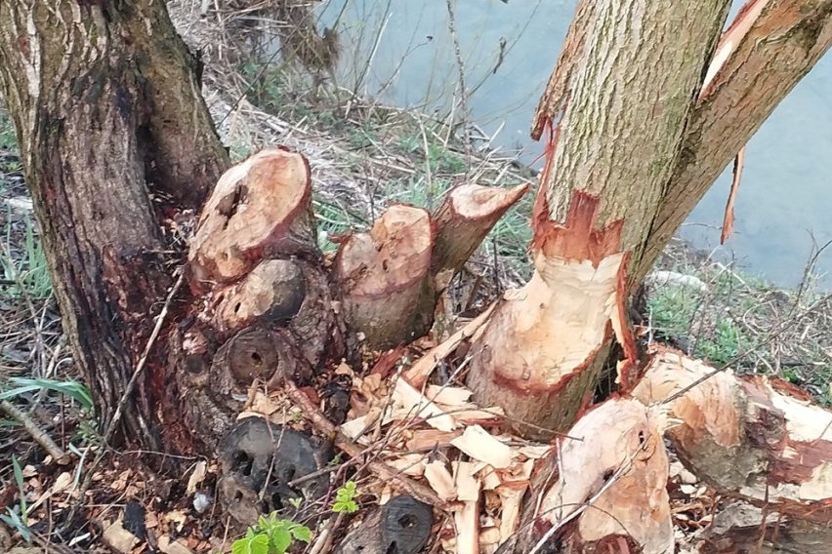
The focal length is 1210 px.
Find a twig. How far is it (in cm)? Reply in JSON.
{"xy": [454, 42], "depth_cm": 219.9}
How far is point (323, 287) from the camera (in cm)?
182.7
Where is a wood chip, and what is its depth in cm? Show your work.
Position in the image: (484, 447)
Edges: (460, 435), (513, 461)
Size in pixels = √((513 − 460)² + (461 − 435)²) = 59 px
Physical size ≈ 8.5 cm
Distance = focal length × physical size ÷ size in pixels = 1210 × 8.5 ÷ 59 = 174.3 cm
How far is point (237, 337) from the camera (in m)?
1.772
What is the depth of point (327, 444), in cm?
175.8
